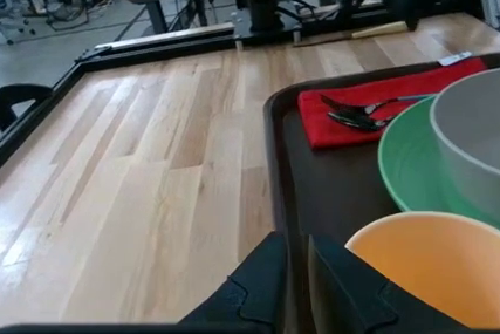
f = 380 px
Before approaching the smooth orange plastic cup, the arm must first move 3.3in to the right and 1.8in down.
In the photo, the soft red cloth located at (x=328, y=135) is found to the right of the gripper.
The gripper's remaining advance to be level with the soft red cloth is 12.3in.
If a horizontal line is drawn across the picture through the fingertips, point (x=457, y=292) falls below it.
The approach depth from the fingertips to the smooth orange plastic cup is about 2.7in.
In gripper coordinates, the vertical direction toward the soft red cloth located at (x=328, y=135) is down.
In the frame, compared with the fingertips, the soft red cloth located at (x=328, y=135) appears higher.
